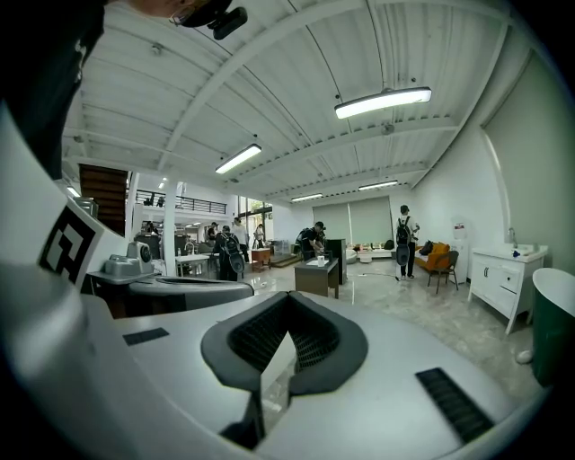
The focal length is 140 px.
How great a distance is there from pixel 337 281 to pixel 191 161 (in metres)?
3.96

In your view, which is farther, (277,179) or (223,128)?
(277,179)

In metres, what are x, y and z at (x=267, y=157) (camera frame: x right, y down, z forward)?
(-0.485, -1.517, 2.854)

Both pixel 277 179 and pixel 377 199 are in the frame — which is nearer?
pixel 277 179

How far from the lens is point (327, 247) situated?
3.04m

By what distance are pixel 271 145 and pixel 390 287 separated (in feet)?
12.14

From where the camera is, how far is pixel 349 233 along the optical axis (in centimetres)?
518.1

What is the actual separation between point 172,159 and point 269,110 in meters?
2.44

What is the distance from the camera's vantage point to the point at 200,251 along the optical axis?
3.73 metres

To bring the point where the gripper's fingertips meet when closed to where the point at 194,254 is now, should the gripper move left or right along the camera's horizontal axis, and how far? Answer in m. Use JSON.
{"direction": "left", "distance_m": 2.470}

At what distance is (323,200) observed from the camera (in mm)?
5511

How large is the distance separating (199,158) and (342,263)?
12.999ft

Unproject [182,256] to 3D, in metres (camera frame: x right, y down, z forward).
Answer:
(-2.583, 0.762, 2.789)

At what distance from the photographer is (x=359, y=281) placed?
2.89m

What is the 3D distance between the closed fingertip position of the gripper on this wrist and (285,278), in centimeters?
390.9

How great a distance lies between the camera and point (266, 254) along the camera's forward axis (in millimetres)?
4880

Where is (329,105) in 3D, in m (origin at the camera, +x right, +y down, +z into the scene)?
(0.560, -1.666, 1.494)

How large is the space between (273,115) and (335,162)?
1987 millimetres

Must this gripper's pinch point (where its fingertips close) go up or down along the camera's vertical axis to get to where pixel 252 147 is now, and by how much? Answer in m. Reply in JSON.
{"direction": "up", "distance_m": 1.287}

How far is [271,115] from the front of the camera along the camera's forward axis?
1.68m

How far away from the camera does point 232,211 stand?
5.41 metres

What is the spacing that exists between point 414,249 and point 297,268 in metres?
2.83

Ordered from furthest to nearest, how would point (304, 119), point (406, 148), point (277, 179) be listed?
1. point (277, 179)
2. point (406, 148)
3. point (304, 119)

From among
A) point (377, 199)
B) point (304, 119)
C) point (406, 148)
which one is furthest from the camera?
point (377, 199)

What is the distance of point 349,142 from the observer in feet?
6.76

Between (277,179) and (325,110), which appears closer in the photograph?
(325,110)

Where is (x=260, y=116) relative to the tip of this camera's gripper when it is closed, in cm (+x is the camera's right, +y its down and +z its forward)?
(-40.5, -166.0, 156.9)
